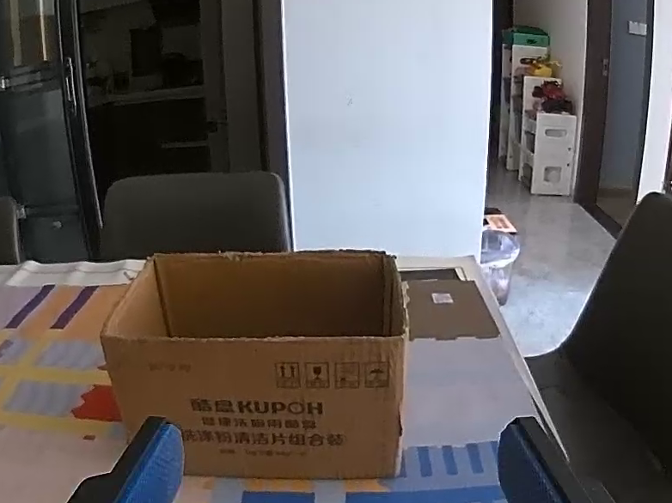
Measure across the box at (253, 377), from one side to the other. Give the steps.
True size ≈ 20.4 cm
Edge pixels: (253, 254), (253, 475)
Size in pixels = 475 − 254 = 221 px
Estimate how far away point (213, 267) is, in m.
0.499
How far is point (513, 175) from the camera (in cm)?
403.6
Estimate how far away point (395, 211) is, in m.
1.614
